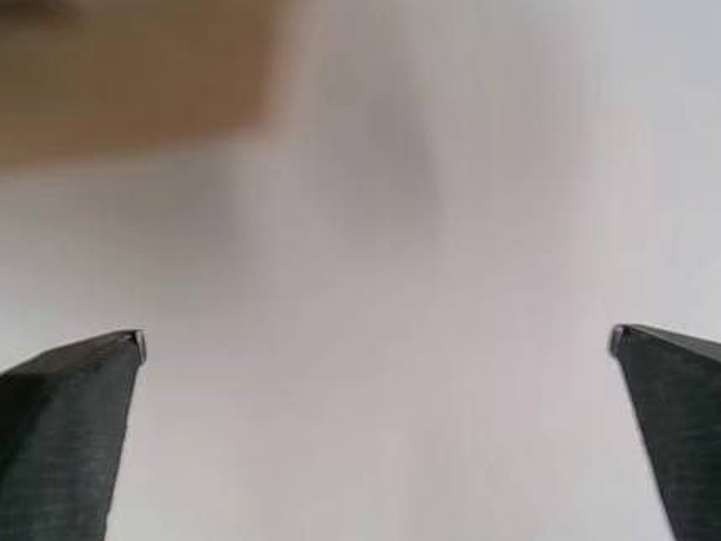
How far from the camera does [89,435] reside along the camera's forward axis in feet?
0.265

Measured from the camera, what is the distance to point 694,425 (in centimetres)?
8.0

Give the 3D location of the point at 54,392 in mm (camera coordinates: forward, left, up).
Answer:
(72, 34, -13)

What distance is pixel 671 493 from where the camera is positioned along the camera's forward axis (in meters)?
0.085

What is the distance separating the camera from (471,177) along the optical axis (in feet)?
0.530

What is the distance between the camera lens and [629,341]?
3.91 inches

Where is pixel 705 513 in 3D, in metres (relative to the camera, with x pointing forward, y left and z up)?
(0.077, -0.041, -0.029)

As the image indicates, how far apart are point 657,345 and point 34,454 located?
7.9cm

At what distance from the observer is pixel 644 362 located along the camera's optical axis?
95mm

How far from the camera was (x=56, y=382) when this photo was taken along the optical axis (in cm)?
7.4

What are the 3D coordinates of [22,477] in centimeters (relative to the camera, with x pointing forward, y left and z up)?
(6.3, 3.3, -2.0)

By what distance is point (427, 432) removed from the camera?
0.146 meters

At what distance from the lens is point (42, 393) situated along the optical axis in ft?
0.233
